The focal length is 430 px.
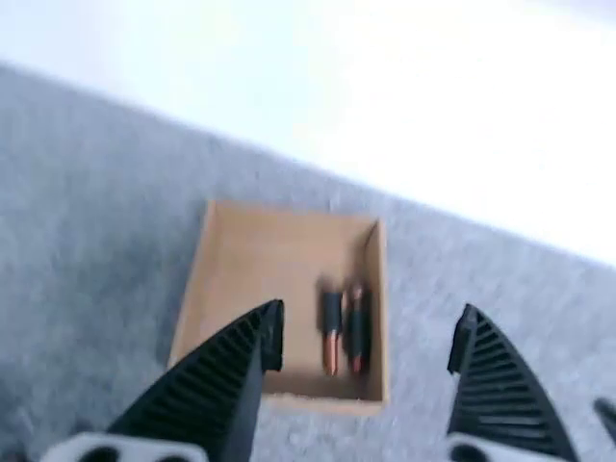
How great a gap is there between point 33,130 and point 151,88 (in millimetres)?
131

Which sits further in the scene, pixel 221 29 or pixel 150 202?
pixel 150 202

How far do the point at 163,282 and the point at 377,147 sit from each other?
230 mm

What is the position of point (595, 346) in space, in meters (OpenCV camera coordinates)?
(0.242, 0.102, 0.382)

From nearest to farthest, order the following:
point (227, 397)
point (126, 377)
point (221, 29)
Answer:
1. point (227, 397)
2. point (126, 377)
3. point (221, 29)

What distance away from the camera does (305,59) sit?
36.0 centimetres

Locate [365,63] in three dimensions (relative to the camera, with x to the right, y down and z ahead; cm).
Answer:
(3.6, -13.4, 34.6)

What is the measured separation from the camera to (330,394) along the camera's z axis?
0.34 metres

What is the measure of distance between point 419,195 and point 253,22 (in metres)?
0.22

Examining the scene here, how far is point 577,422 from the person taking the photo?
13.65 inches

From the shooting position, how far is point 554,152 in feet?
1.17

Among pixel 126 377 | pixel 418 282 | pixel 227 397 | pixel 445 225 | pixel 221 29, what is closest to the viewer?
pixel 227 397

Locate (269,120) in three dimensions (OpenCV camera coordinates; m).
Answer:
(-0.050, -0.110, 0.431)

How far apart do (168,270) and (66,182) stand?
5.67 inches

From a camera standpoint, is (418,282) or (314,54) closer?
(314,54)

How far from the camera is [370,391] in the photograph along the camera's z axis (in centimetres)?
33.3

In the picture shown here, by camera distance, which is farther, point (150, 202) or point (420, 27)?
point (150, 202)

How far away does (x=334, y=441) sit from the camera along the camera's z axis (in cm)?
32.3

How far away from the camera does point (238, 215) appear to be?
1.223ft

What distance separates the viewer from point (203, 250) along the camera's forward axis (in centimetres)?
34.2

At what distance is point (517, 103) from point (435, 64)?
0.07 metres

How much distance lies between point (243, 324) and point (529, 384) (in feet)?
0.22

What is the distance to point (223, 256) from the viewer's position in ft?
1.29
